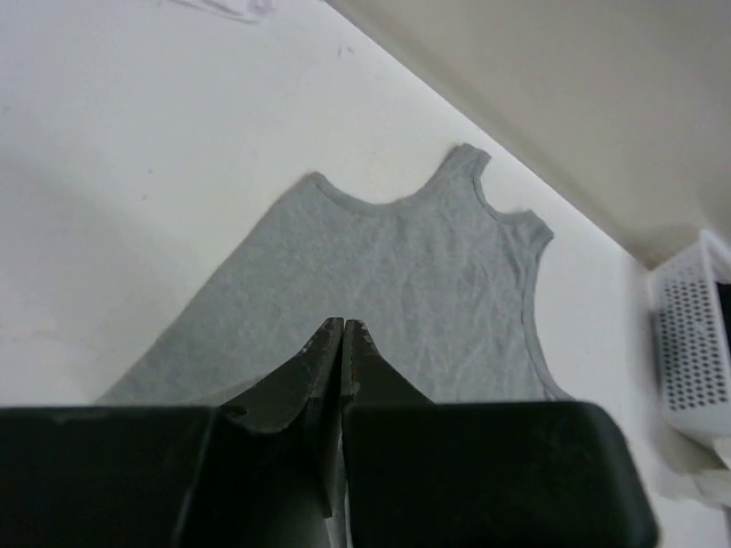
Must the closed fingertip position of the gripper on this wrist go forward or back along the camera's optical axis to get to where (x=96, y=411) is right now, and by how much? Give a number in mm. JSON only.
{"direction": "back", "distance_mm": 116}

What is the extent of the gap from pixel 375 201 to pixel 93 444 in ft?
1.492

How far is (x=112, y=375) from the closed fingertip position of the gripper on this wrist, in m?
0.218

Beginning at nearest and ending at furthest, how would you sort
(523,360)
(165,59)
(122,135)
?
(122,135) < (165,59) < (523,360)

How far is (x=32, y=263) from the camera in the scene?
28.9 cm

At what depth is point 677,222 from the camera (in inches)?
28.37

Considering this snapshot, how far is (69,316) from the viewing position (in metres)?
0.290

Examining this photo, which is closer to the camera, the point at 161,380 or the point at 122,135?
the point at 161,380

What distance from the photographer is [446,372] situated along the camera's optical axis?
1.466 ft

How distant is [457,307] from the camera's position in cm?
48.8

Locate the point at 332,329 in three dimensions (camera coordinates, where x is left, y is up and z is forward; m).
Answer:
(0.007, -0.014, 0.131)

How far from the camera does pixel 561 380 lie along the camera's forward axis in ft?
1.797

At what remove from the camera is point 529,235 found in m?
0.610

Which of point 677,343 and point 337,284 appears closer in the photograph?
point 337,284

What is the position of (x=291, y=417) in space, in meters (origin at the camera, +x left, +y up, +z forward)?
(0.010, -0.021, 0.070)

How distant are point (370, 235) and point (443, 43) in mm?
306

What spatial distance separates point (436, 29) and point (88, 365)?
542mm

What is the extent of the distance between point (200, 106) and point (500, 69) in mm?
398

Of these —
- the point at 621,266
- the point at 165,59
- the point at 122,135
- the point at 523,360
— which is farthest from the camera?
the point at 621,266

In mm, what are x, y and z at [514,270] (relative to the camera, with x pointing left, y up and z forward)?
(-201, 13, 569)

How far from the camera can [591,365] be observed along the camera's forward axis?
0.592m

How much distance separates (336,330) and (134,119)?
1.062ft

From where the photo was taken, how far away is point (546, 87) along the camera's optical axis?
1.928 feet

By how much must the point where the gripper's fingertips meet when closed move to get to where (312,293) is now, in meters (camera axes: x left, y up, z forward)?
(0.035, 0.005, 0.245)

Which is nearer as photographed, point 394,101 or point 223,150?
point 223,150

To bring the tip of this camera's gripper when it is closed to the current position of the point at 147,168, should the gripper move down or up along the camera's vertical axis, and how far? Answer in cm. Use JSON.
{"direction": "up", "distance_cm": 10.6}

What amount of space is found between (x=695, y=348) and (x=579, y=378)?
0.212m
